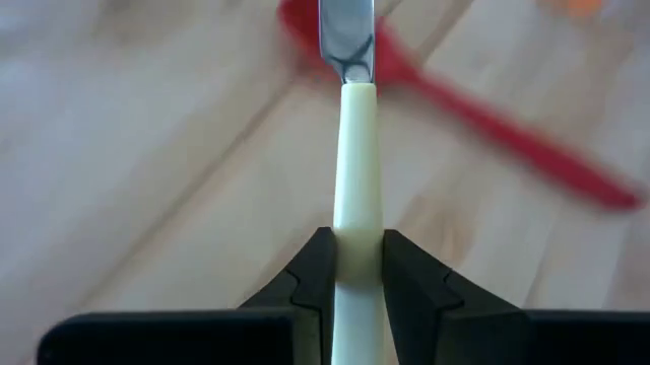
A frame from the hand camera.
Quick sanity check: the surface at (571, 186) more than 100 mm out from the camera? yes
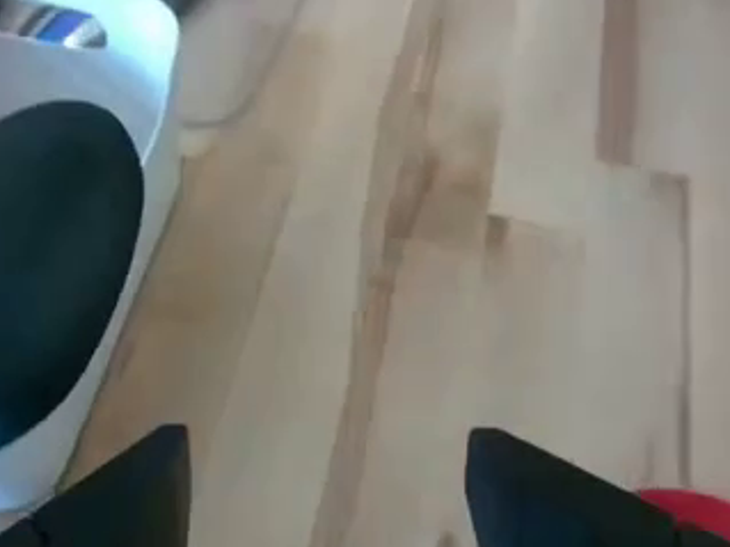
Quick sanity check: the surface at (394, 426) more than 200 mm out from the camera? yes
